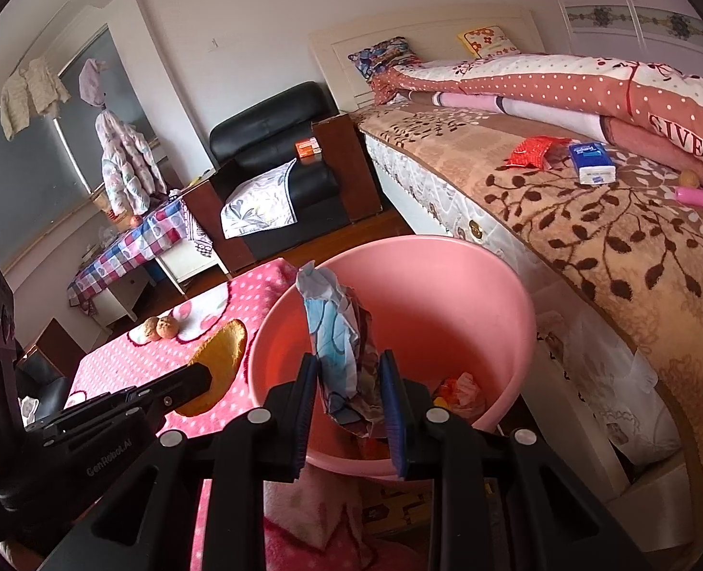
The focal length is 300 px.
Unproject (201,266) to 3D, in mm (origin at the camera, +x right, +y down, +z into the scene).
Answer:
(-878, -114, 1580)

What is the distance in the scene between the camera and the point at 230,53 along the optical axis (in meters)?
1.395

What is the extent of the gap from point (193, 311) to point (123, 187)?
1.639 meters

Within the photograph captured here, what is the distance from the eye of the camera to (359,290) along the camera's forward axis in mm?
312

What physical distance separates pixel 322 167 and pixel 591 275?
128.7cm

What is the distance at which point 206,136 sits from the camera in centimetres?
170.5

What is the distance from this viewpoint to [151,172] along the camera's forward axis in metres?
1.493

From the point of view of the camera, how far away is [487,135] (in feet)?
1.615

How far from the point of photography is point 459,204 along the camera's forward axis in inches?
20.78

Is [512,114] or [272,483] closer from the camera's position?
[272,483]

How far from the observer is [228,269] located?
1553 millimetres

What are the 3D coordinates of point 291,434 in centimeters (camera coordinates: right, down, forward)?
(-1.7, 4.2, 7.5)

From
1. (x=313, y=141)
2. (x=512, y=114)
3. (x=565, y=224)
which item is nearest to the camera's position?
(x=565, y=224)

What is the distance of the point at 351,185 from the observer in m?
1.365

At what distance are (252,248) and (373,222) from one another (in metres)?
0.632

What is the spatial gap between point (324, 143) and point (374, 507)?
1319 mm

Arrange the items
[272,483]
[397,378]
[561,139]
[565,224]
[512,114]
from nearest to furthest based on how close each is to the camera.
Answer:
[397,378] → [272,483] → [565,224] → [561,139] → [512,114]

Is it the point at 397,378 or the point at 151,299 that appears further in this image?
the point at 151,299

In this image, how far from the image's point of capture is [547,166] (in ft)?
1.049

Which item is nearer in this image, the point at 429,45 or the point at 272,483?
the point at 272,483

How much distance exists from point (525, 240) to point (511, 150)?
20.3cm

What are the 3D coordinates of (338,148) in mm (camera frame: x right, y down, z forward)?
(-60, -627, 1250)
